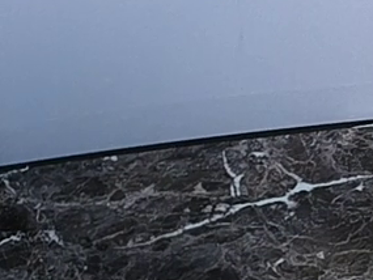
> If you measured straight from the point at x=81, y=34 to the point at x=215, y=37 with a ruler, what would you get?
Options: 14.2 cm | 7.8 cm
14.2 cm
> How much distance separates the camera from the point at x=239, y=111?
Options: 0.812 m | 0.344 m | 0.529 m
0.529 m
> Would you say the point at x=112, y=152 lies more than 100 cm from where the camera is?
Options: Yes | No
No
